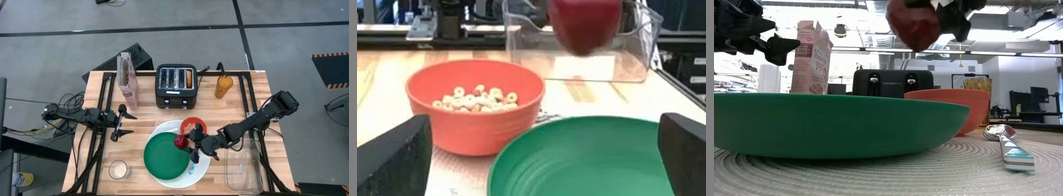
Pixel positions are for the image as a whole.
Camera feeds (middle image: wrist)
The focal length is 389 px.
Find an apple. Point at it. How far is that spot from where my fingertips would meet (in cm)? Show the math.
Where the fingertips would meet: at (546, 133), depth ≈ 11.0 cm
Apple: at (585, 7), depth ≈ 27.7 cm
Ahead = object depth - fingertip depth = 27.7 - 11.0 = 16.7 cm
Right of the fingertips ≈ 4.3 cm
Down from the fingertips ≈ -6.0 cm
Distance = sqrt(ahead^2 + right^2 + down^2) = sqrt(16.7^2 + 4.3^2 + (-6.0)^2) = 18.3 cm
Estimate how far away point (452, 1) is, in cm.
73.5
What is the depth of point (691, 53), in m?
0.85
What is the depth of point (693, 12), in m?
3.33
